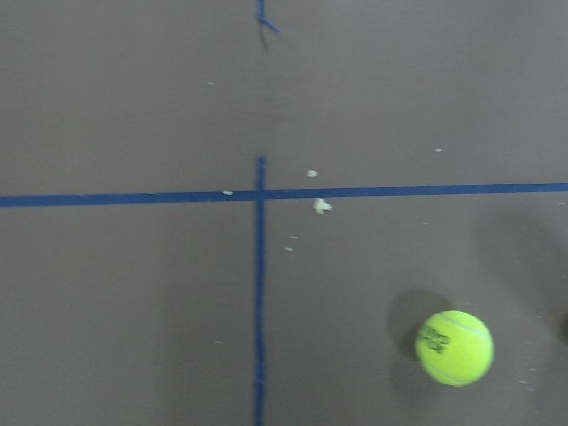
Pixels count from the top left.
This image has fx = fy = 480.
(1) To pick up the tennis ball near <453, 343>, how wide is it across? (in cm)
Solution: about 6.8 cm
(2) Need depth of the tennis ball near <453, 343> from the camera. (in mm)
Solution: about 432 mm
